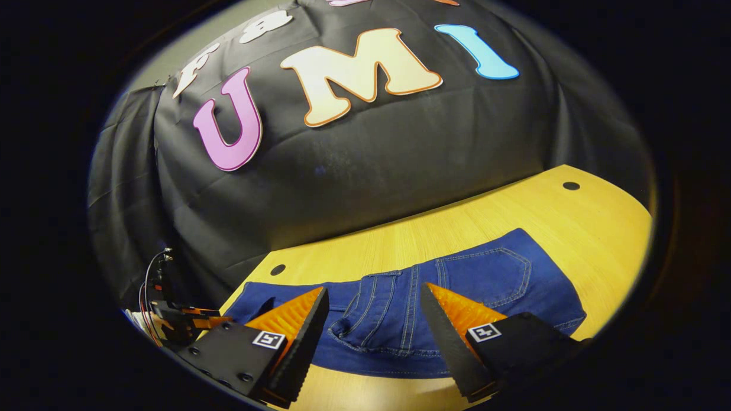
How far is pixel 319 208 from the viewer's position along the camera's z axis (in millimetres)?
508

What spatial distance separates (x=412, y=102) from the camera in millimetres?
377

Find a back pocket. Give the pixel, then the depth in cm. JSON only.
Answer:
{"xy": [494, 274], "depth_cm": 18.3}

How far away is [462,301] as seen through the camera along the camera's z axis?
0.100 meters

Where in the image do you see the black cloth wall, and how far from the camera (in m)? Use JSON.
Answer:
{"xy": [376, 155], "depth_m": 0.438}

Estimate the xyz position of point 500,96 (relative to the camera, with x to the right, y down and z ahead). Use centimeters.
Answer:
(36.5, -34.4, 33.1)

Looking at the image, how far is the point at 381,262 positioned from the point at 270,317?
0.306 m

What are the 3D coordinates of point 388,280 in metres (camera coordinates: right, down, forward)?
(0.035, 0.131, 0.268)

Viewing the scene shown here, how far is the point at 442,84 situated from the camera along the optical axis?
0.350 meters

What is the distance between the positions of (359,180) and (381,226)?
162mm

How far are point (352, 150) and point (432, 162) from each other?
0.651 feet

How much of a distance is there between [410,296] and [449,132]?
412 mm

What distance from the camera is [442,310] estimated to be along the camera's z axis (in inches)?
3.77

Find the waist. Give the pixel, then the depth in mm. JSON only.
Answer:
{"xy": [382, 321], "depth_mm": 191}

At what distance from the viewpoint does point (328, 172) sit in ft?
1.510

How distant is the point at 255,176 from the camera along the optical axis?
1.551 feet

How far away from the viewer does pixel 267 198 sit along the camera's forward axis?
501 mm

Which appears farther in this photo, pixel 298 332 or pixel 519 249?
pixel 519 249

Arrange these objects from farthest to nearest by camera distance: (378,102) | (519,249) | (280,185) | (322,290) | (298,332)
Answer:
(280,185) > (378,102) > (519,249) > (322,290) > (298,332)
